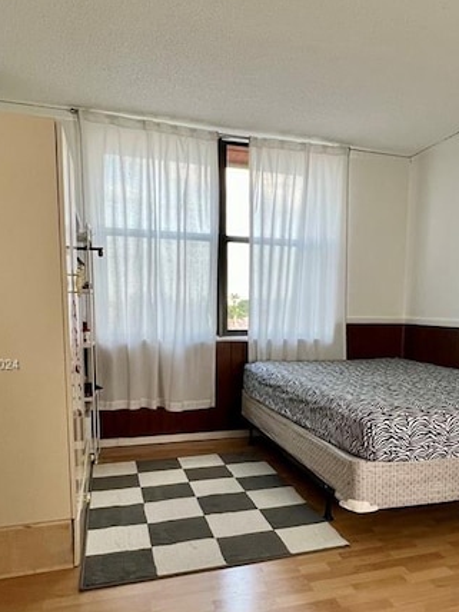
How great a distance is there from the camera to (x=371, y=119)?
3.64 meters

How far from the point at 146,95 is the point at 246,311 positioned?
171cm

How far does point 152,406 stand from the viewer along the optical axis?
12.4 feet

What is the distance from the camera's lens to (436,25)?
242 cm

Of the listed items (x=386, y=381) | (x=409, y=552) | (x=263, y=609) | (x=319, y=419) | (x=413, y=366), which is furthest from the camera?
(x=413, y=366)

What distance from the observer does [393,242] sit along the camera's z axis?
439cm

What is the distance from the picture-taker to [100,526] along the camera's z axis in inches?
92.4

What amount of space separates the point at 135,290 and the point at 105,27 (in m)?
1.69

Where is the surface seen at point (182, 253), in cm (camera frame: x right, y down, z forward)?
(-33, -36, 386)

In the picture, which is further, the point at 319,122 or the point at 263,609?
the point at 319,122

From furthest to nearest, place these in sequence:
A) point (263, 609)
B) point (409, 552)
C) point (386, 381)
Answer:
point (386, 381) → point (409, 552) → point (263, 609)

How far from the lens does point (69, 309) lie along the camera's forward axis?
214 centimetres

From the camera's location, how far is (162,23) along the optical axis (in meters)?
2.61

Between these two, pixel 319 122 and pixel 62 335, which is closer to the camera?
pixel 62 335

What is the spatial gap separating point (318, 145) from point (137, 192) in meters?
1.54

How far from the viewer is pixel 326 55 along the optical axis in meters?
2.77

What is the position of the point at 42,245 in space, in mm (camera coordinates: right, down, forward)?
(-711, -213, 2030)

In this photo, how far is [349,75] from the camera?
2.98m

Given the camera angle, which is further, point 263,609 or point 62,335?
point 62,335

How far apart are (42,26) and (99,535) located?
253 centimetres

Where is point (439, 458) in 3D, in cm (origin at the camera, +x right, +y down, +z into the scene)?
(98, 71, 205)

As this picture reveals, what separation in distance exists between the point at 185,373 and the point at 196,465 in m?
0.81

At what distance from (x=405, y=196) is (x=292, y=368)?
6.88ft
